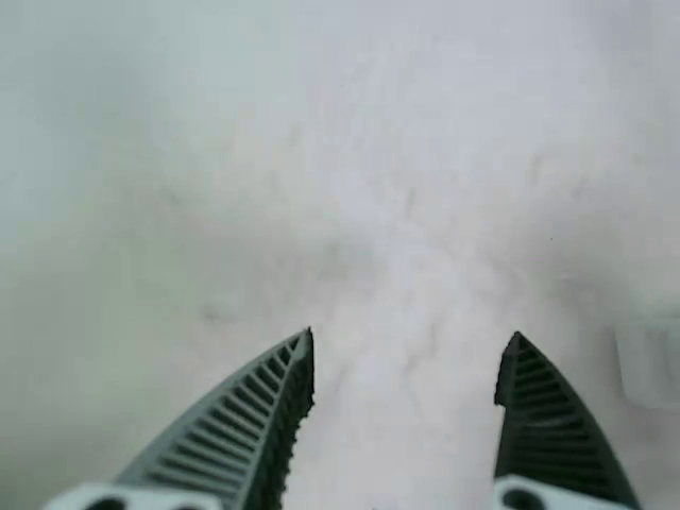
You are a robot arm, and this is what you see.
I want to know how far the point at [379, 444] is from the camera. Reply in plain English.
It's roughly 17.2 cm from the lens.
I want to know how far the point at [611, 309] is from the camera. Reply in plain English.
It's roughly 18.0 cm from the lens.
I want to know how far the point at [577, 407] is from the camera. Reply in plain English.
It's roughly 9.1 cm from the lens.
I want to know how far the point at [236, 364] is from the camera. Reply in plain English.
It's roughly 17.7 cm from the lens.
